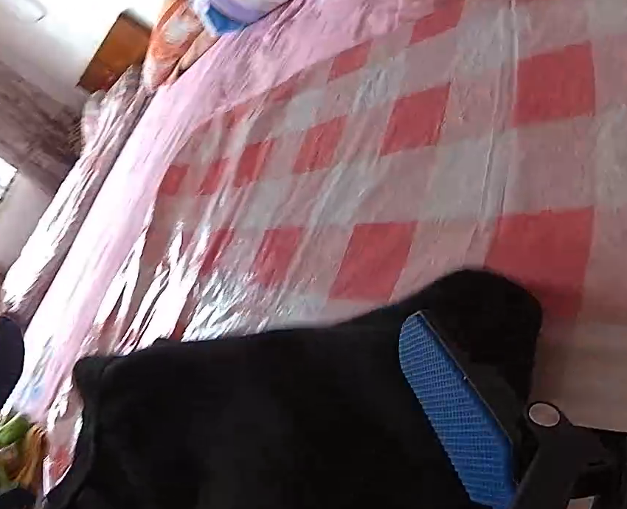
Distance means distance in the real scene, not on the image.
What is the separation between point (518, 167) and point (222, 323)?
0.274m

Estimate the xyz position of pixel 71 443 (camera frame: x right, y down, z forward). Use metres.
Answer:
(-0.297, 0.260, 0.499)

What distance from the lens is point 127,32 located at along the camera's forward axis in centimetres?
265.9

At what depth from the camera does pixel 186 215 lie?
1.934ft

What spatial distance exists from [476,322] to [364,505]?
9.1cm

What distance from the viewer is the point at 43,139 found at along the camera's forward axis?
147.03 inches

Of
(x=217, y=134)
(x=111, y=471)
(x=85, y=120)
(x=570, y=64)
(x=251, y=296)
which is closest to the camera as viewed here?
(x=570, y=64)

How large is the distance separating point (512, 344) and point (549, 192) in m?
0.090

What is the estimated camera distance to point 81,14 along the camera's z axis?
255.6 centimetres

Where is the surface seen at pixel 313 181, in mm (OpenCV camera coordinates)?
(0, -63, 396)

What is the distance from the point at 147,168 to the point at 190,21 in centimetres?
63.2

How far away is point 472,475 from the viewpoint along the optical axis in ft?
0.261

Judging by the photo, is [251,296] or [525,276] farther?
[251,296]

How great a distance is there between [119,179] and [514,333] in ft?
5.384

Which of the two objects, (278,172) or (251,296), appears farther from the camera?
(278,172)

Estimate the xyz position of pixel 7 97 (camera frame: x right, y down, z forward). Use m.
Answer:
(-2.881, -1.464, 3.432)

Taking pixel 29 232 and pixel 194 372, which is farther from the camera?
pixel 29 232

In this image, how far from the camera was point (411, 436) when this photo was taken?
189mm

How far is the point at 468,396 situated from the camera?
86mm

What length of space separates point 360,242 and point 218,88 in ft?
3.207

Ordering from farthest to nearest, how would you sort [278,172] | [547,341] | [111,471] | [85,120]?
[85,120], [278,172], [111,471], [547,341]

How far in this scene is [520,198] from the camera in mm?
231

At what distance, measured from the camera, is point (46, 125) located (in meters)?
3.743
